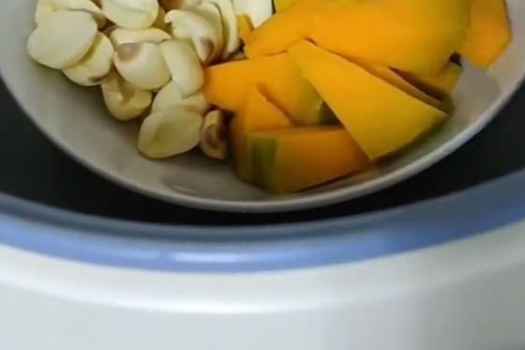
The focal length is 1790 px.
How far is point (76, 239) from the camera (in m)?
0.367
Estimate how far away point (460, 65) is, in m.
0.484
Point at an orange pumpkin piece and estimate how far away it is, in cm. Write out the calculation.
Pixel: (399, 29)
Edges: (311, 37), (467, 22)
Span in the image = sqrt((467 - 311)^2 + (37 - 22)^2) = 157 px
Physical span: about 4.0 cm
Depth = focal length * physical span / span in the image = 1790 * 4.0 / 157 = 45.6 cm
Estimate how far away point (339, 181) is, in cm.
46.1
